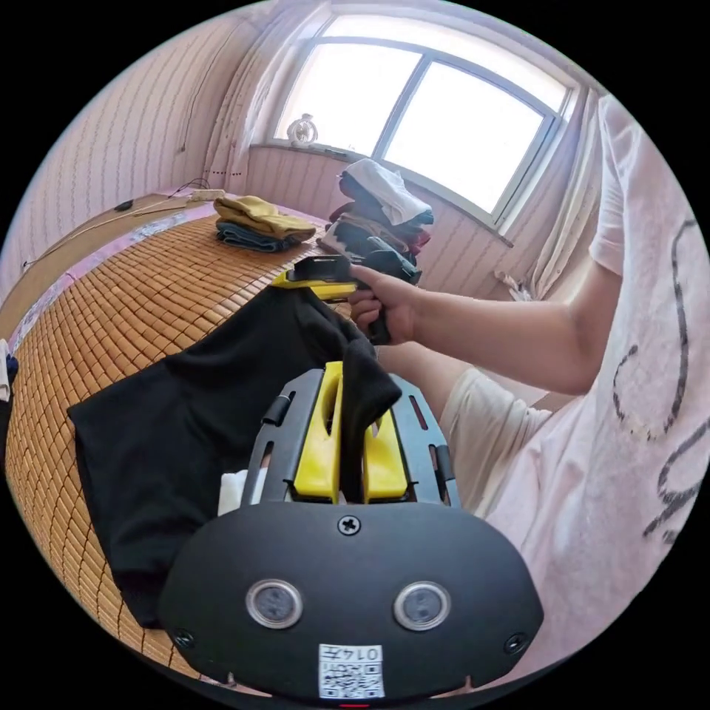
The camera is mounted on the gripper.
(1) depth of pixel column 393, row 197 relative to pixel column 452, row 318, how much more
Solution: 26.0 cm
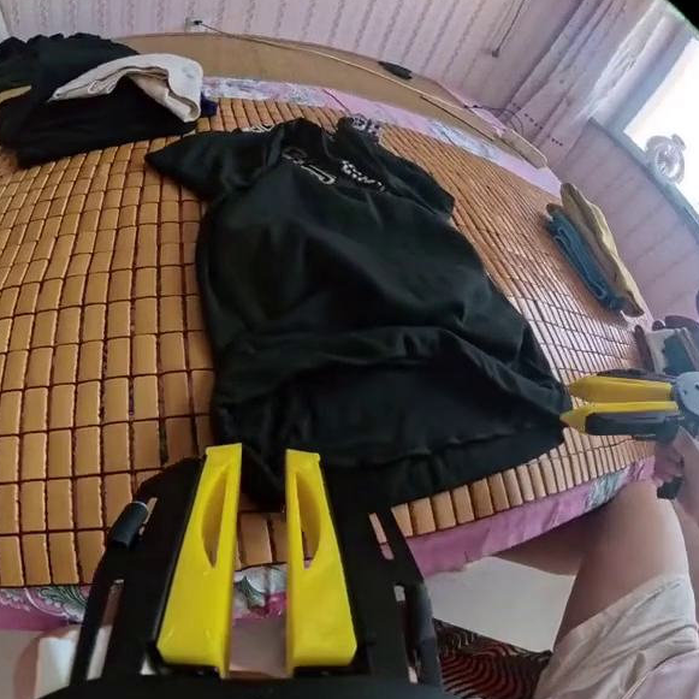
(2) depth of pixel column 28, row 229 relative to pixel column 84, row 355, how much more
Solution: 5.4 cm
